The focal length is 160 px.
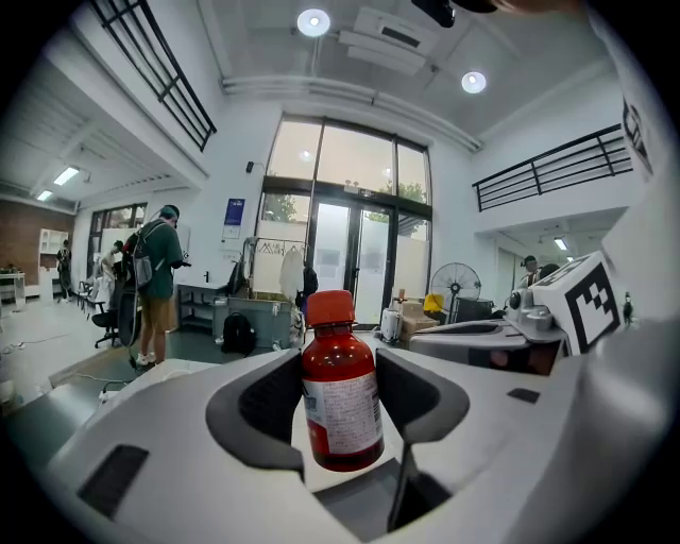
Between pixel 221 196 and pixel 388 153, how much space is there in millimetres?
3504

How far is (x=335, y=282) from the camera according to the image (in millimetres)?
2925

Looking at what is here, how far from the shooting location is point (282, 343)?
6.722 feet

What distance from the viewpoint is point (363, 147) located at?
9.733 ft

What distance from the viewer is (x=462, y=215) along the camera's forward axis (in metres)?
3.116

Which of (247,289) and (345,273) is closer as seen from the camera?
(247,289)

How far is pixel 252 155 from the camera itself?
7.511 ft

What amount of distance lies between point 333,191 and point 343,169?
58.9 centimetres

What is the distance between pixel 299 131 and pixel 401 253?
11.063ft

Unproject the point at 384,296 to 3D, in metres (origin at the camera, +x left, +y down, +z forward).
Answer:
(-0.911, 0.492, 3.087)

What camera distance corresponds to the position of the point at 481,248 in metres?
3.256

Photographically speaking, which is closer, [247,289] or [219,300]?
[219,300]

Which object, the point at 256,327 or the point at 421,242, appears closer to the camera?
the point at 256,327

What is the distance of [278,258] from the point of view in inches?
103.02

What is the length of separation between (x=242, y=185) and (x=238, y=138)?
42.33 inches

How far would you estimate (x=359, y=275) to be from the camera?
299.3 cm

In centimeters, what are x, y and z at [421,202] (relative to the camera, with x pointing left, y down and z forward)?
(-188.6, -158.3, 324.2)
